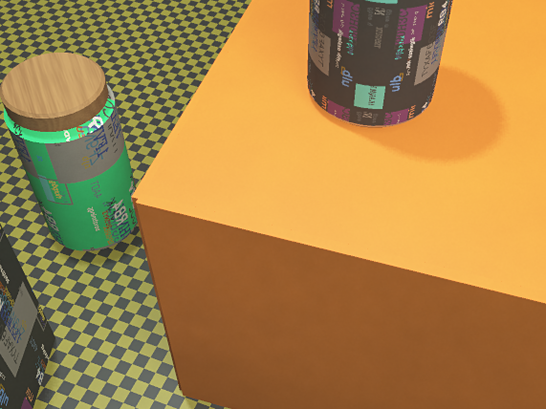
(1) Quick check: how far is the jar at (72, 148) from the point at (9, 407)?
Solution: ~159 mm
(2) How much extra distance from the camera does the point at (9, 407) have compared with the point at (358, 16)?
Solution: ~123 mm
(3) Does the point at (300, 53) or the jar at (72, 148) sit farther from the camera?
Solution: the jar at (72, 148)
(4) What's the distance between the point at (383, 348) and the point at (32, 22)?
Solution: ~545 mm
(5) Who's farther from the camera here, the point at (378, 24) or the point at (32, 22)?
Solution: the point at (32, 22)
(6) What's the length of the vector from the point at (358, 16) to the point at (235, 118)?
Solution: ~86 mm
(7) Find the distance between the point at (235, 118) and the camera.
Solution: ~357 mm
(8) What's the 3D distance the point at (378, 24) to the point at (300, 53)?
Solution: ~95 mm
